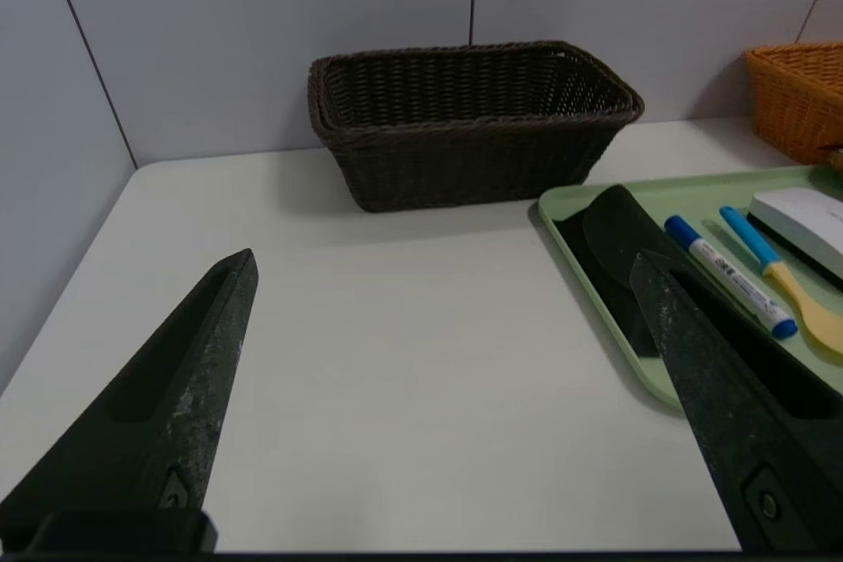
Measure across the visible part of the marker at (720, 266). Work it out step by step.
Physical size: about 13.5 cm
Edges: (670, 218), (791, 335)
Size in pixels = sqrt((791 - 670)^2 + (335 - 218)^2) = 168 px
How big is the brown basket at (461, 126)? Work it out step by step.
Physical size: about 27.9 cm
Edges: (318, 136), (642, 109)
Size in pixels = sqrt((642 - 318)^2 + (136 - 109)^2) = 325 px
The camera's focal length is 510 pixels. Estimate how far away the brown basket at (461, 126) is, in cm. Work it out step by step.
Depth = focal length * physical size / size in pixels = 510 * 27.9 / 325 = 43.8 cm
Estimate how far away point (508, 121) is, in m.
0.42
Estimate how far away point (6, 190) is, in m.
0.39
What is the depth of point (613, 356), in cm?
35.2
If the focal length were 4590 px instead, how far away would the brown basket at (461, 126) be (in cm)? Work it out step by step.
Depth = focal length * physical size / size in pixels = 4590 * 27.9 / 325 = 394.0 cm
